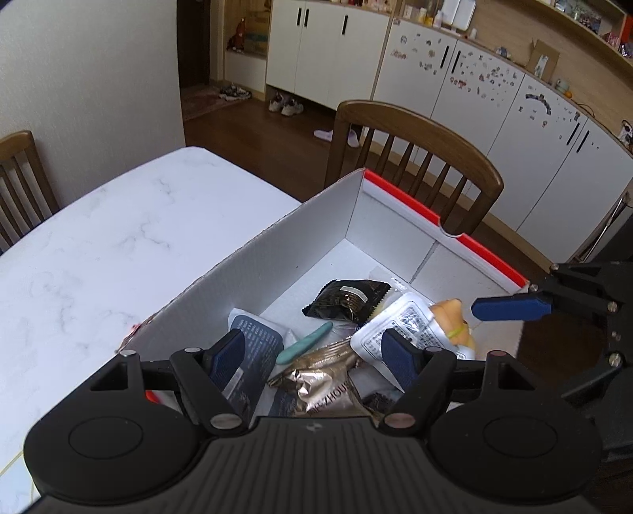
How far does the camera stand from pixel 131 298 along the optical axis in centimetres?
28.2

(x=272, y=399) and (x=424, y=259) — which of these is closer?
(x=272, y=399)

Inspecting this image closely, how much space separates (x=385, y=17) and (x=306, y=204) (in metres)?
1.783

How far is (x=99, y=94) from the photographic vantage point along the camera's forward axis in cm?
68.0

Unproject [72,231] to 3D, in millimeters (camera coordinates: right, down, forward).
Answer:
(-348, -47, 321)

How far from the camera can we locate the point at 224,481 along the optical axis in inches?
1.58

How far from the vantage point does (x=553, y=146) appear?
3.596 feet

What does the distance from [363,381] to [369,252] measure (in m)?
0.161

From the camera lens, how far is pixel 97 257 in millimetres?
305

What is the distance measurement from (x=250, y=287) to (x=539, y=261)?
197.5 cm

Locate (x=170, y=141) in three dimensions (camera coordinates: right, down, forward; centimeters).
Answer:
(-61.0, -52.1, 108.0)

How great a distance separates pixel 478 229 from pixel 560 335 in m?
0.850

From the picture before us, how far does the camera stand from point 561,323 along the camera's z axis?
128.6 cm

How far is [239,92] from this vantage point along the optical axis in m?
2.255

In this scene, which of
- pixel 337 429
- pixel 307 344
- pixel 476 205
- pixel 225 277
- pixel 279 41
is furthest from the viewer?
pixel 279 41

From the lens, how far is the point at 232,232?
0.360 metres

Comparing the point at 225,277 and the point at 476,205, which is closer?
the point at 225,277

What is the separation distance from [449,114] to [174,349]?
5.829 feet

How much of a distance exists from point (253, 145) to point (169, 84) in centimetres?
99.0

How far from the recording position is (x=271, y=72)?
80.52 inches

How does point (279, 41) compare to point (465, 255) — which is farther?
point (279, 41)

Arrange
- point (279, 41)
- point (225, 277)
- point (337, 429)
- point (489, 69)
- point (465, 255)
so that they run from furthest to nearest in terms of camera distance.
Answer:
point (279, 41), point (489, 69), point (465, 255), point (225, 277), point (337, 429)

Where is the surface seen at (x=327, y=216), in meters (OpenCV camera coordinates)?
(0.014, -0.047, 0.294)
